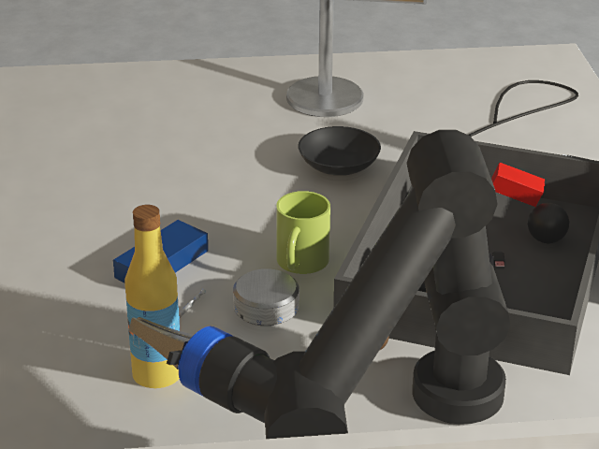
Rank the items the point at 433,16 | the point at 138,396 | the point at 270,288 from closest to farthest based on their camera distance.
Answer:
the point at 138,396, the point at 270,288, the point at 433,16

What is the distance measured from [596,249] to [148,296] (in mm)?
588

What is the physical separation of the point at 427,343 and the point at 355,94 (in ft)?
2.148

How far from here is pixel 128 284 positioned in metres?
1.505

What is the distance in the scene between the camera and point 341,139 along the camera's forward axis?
80.57 inches

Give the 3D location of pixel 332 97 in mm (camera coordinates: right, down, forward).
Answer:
(55, -209, 2171)

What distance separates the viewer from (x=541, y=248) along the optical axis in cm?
182.1

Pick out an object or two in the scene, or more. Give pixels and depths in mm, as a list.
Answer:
- ball [547,223]: 1795 mm

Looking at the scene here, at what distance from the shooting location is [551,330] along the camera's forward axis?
1569 millimetres

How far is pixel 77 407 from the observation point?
5.056 feet

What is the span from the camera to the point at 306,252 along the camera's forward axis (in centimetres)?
175.2

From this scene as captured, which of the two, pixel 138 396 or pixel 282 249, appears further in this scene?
pixel 282 249

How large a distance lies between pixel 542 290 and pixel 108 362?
575mm

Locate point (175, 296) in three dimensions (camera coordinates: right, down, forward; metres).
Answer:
(-0.143, 0.083, 1.522)

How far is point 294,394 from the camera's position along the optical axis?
51.55 inches

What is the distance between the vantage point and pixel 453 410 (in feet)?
4.936

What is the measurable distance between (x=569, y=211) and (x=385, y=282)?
0.636 meters

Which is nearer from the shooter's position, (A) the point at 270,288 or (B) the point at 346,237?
(A) the point at 270,288
